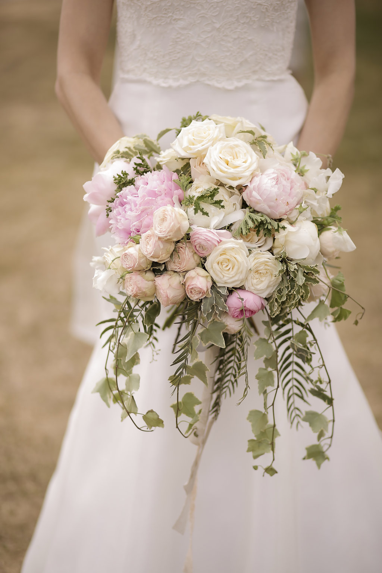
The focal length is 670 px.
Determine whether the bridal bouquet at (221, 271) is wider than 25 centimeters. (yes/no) Yes
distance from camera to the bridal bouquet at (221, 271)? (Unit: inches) 32.8
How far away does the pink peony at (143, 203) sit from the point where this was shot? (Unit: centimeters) 86.5
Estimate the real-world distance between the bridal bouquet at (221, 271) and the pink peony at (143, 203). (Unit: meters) 0.138
